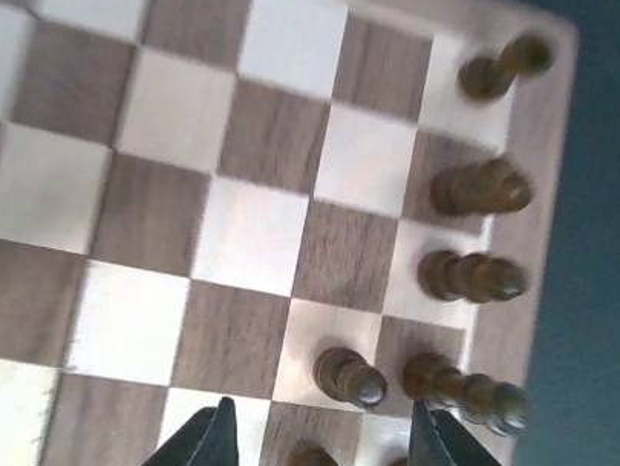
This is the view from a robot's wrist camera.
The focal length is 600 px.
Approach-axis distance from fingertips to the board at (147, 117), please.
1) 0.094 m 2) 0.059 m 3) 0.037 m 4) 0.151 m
1) 0.094 m
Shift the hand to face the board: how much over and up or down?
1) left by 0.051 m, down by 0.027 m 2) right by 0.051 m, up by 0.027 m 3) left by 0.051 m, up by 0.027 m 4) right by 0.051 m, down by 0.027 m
3) left by 0.051 m, up by 0.027 m
